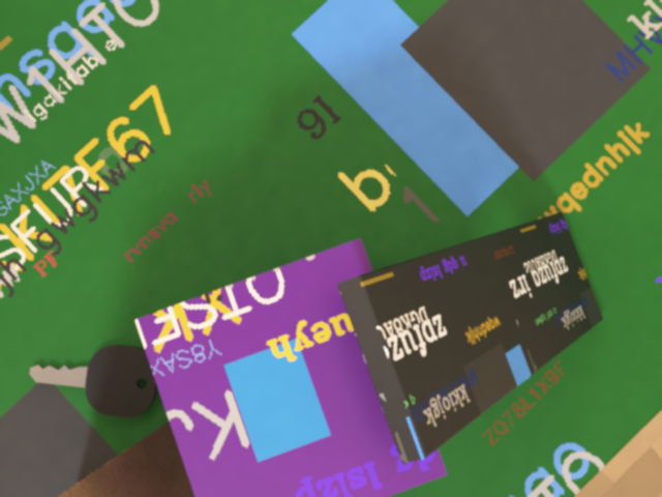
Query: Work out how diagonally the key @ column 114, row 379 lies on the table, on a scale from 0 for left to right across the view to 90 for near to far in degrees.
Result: 6
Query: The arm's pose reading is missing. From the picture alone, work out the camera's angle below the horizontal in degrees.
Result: 86
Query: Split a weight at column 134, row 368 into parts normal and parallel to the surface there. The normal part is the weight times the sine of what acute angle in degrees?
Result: 90
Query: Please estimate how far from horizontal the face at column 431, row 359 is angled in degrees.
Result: 54
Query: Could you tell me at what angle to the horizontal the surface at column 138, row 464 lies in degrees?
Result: 90
